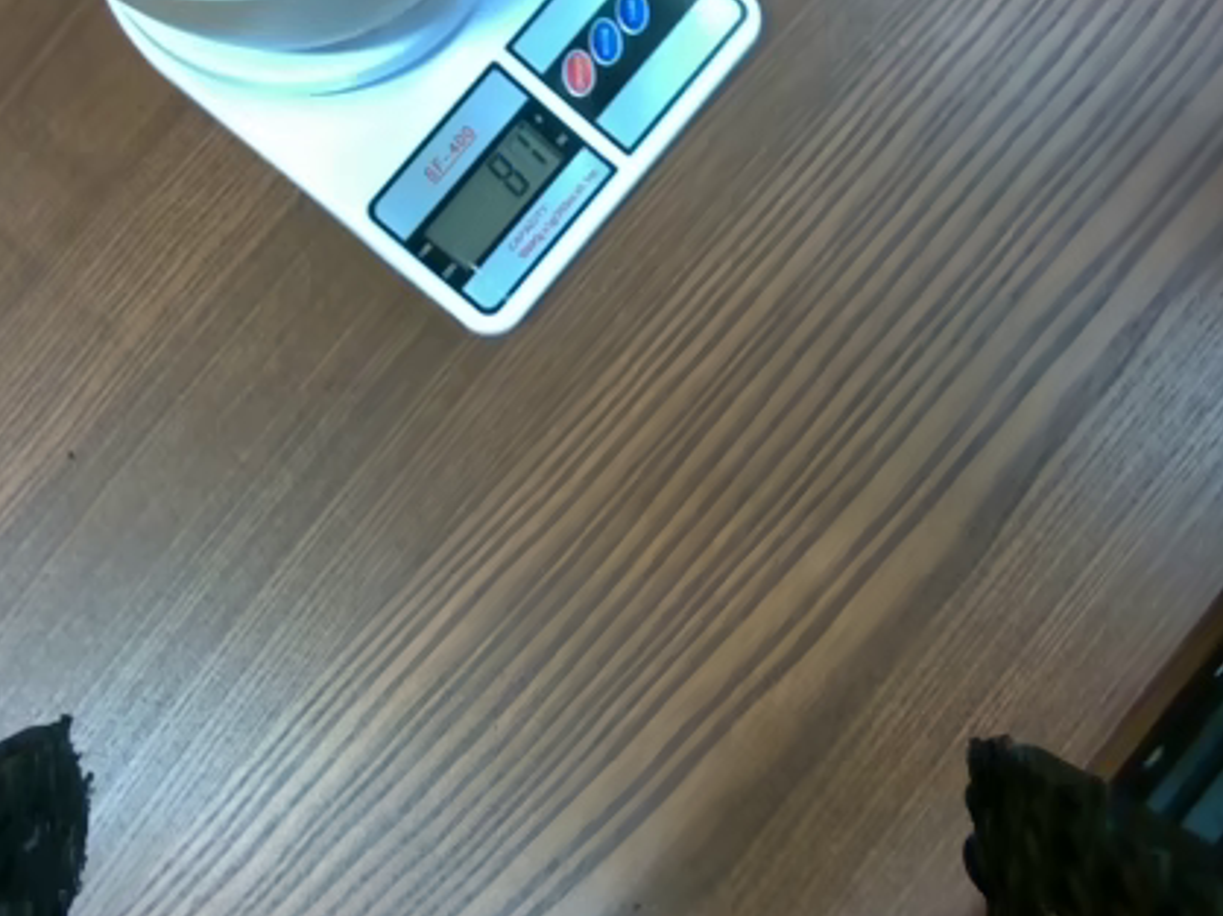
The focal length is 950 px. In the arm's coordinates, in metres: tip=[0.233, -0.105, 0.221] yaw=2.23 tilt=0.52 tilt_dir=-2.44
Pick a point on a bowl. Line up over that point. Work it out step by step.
Bowl: at (299, 16)
Where the gripper would land: (563, 591)
Error right in the picture ~ -0.072 m
Error up in the picture ~ 0.161 m
Picture right, in the arm's axes = (cos(yaw), sin(yaw)) = (cos(2.23), sin(2.23)) = (-0.612, 0.790)
Picture up, in the arm's axes = (-sin(yaw), cos(yaw)) = (-0.790, -0.612)
Move = error right * picture right + error up * picture up = -0.072 * (-0.612, 0.790) + 0.161 * (-0.790, -0.612) = (-0.083, -0.155) m
Goal = tip + move = (0.233, -0.105) + (-0.083, -0.155) = (0.150, -0.260) m
Length of the move = sqrt((-0.083)**2 + (-0.155)**2) = 0.176 m
Lined up before the move (within 0.02 m)? 0.176 >= 0.02, so no
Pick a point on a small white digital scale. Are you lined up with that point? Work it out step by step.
Small white digital scale: at (469, 127)
Where the gripper would land: (563, 591)
Error right in the picture ~ -0.032 m
Error up in the picture ~ 0.155 m
Picture right, in the arm's axes = (cos(yaw), sin(yaw)) = (cos(2.23), sin(2.23)) = (-0.612, 0.790)
Picture up, in the arm's axes = (-sin(yaw), cos(yaw)) = (-0.790, -0.612)
Move = error right * picture right + error up * picture up = -0.032 * (-0.612, 0.790) + 0.155 * (-0.790, -0.612) = (-0.103, -0.120) m
Goal = tip + move = (0.233, -0.105) + (-0.103, -0.120) = (0.130, -0.225) m
Length of the move = sqrt((-0.103)**2 + (-0.120)**2) = 0.158 m
Lined up (within 0.02 m)? 0.158 >= 0.02, so no
